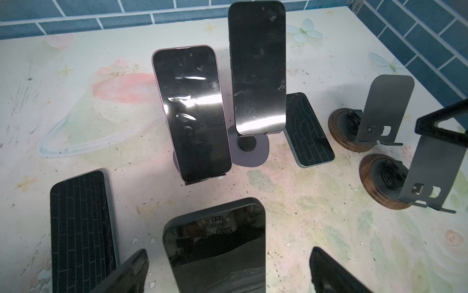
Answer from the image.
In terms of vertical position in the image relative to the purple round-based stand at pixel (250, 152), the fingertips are further down.
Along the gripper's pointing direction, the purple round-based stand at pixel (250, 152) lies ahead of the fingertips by 8.0 inches.
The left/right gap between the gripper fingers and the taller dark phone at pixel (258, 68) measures 1.6 inches right.
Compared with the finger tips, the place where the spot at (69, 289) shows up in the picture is lower.
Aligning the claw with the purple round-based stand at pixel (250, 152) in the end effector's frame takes 1.7 inches right and 1.2 inches down.
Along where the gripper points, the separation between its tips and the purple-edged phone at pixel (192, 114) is 5.5 inches.
